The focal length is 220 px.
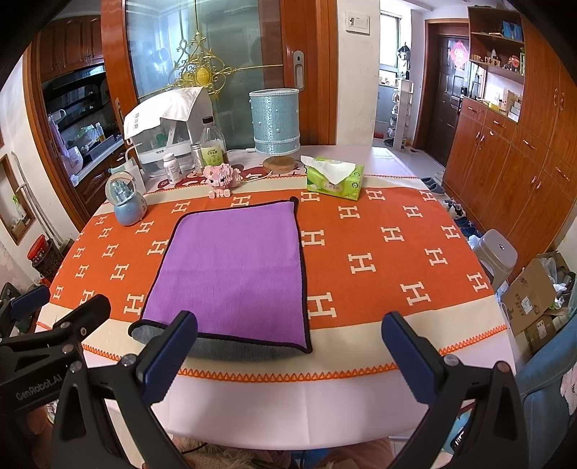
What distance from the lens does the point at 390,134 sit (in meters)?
2.675

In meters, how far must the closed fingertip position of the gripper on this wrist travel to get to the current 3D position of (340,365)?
0.201

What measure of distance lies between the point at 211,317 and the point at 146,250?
0.263 metres

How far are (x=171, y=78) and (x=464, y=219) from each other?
88.33 inches

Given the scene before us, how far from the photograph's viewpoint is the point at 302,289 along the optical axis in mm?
354

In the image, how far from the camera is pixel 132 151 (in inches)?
26.14

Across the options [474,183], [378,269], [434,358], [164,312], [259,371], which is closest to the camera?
[434,358]

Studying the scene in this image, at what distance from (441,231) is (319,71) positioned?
0.651 m

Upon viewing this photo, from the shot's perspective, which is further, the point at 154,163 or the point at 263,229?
the point at 154,163

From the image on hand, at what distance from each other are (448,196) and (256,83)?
2087 mm

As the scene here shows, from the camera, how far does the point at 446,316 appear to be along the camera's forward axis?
297mm

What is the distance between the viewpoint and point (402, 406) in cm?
21.4

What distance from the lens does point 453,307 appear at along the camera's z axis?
1.001ft

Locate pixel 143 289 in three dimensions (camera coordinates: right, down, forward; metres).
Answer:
(-0.290, 0.082, 0.365)

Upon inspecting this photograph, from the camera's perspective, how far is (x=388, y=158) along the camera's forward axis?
70.8cm

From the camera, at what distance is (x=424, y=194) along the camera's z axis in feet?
1.770

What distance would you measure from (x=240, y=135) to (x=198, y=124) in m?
0.206

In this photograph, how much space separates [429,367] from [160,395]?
4.13 inches

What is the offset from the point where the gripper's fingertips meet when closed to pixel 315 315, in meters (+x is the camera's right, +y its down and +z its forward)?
(0.039, 0.067, 0.196)

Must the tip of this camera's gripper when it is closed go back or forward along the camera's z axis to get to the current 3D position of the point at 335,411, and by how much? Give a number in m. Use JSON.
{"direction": "forward", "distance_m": 0.095}

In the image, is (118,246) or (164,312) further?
(118,246)

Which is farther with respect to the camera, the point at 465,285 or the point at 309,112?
the point at 309,112

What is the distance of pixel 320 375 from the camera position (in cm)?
26.1

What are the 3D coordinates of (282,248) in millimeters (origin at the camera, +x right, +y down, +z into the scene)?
(-13, 1, 415)

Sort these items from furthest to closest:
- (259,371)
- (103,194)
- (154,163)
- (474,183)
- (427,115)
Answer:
(427,115), (474,183), (103,194), (154,163), (259,371)

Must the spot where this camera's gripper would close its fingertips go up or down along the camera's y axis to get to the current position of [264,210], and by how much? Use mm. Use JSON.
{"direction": "up", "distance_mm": 121}

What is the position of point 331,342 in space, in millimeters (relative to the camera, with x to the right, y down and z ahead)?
(61, 135, 294)
